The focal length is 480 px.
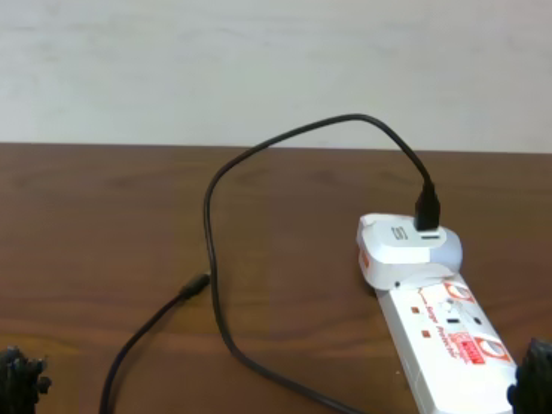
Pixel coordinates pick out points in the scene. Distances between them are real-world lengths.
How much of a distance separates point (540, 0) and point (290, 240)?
405 mm

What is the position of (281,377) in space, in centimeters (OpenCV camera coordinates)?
(0.3, 10.7, 30.0)

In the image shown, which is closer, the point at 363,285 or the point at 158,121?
the point at 363,285

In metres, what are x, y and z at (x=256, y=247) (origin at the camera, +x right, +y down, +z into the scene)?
(-0.017, 0.036, 0.424)

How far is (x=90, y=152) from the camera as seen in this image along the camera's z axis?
59.2 centimetres

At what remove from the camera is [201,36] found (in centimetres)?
54.9

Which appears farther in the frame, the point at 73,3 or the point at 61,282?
the point at 73,3

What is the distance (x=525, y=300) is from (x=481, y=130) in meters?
0.30

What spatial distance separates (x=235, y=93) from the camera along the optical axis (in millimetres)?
583

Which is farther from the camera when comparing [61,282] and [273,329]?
[61,282]

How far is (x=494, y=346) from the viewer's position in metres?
0.30

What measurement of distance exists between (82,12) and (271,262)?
1.170ft

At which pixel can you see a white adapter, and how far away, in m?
(403,249), 0.339 m

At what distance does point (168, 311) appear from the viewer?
352 millimetres

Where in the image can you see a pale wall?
[240, 42]

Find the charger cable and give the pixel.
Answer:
(210,237)

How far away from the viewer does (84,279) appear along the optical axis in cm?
38.1

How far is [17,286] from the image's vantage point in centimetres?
37.2

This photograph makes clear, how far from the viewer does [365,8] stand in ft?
1.79

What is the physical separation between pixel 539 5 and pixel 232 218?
42.4 cm
